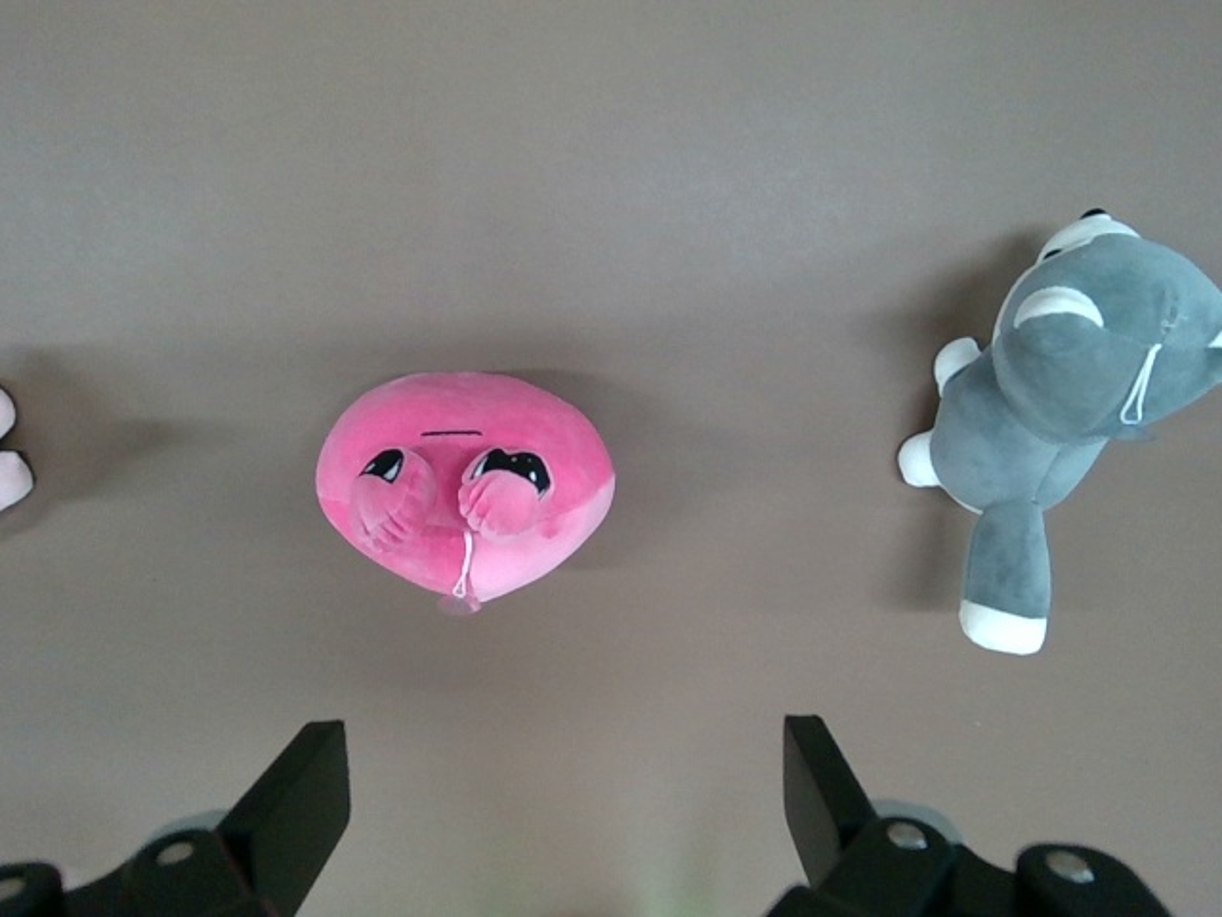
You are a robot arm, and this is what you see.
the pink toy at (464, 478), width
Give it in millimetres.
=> 167
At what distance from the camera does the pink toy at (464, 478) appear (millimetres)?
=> 394
